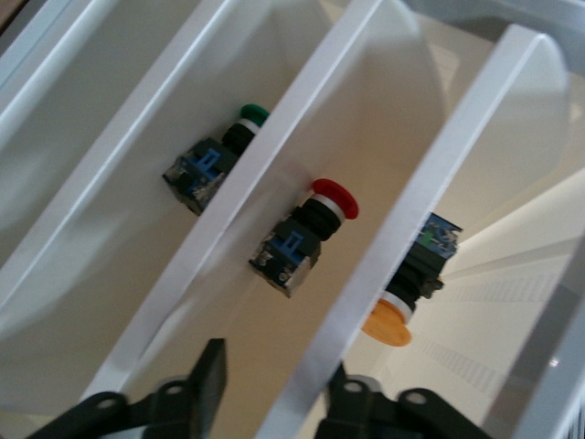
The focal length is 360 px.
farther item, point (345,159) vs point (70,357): point (345,159)
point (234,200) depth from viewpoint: 14.5 centimetres
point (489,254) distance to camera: 24.3 centimetres
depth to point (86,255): 18.3 centimetres
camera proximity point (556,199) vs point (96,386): point (96,386)
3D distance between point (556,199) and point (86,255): 25.5 centimetres
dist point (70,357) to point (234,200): 15.3 centimetres
